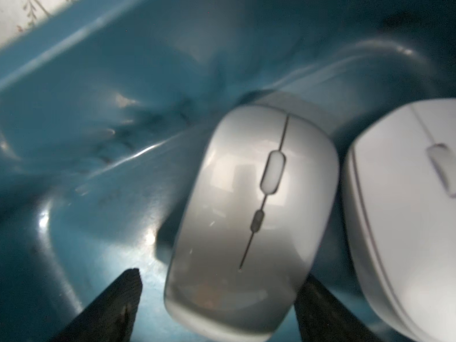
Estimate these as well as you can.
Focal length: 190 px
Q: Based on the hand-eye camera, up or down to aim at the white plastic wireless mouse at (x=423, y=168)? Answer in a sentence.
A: To point straight at the white plastic wireless mouse at (x=423, y=168), the robot's hand shifts in its camera picture up.
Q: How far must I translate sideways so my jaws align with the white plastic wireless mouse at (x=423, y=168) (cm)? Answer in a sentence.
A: The lateral move that lines the hand up with the white plastic wireless mouse at (x=423, y=168) is 7.2 centimeters to the right.
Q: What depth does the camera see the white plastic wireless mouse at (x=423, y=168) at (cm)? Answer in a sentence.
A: From where the picture was taken, the white plastic wireless mouse at (x=423, y=168) is about 6.9 centimeters away.
